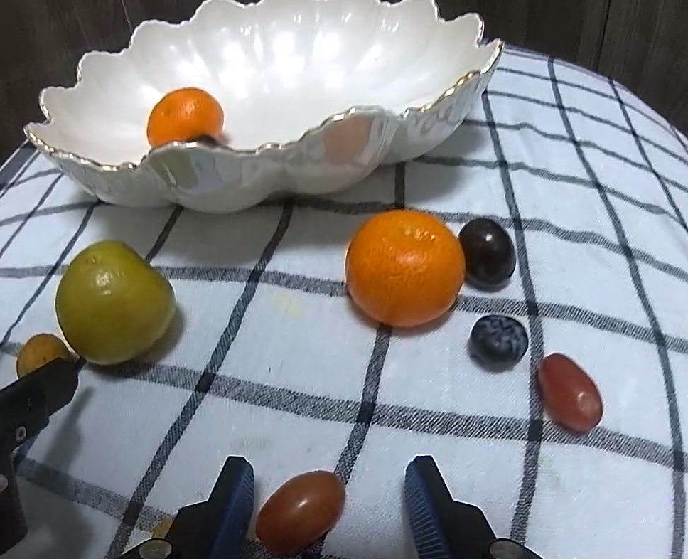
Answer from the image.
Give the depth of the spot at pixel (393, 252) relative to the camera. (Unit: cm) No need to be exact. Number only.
15
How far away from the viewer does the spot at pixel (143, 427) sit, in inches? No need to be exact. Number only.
6
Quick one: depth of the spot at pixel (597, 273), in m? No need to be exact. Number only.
0.18
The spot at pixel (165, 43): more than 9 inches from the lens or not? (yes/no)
yes
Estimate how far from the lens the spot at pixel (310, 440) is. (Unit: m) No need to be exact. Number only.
0.14
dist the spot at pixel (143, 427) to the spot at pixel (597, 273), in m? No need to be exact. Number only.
0.20
